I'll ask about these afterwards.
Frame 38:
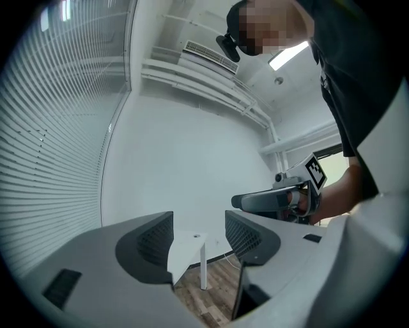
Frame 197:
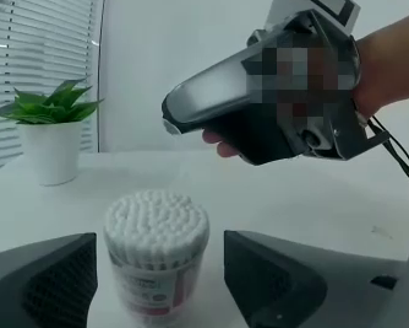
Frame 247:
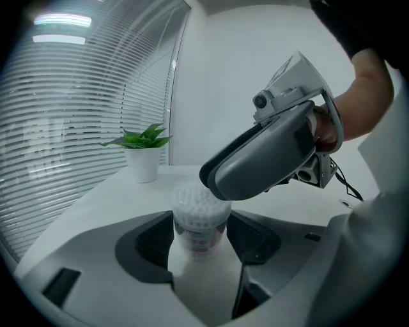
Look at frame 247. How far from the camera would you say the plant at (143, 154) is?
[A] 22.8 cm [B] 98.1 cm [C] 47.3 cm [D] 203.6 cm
A

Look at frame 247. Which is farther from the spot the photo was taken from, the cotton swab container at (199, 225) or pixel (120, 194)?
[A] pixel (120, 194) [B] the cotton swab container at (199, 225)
A

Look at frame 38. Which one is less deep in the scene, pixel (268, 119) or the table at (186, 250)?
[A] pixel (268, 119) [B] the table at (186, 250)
B

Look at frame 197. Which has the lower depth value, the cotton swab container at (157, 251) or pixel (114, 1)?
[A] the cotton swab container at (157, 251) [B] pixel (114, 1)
A

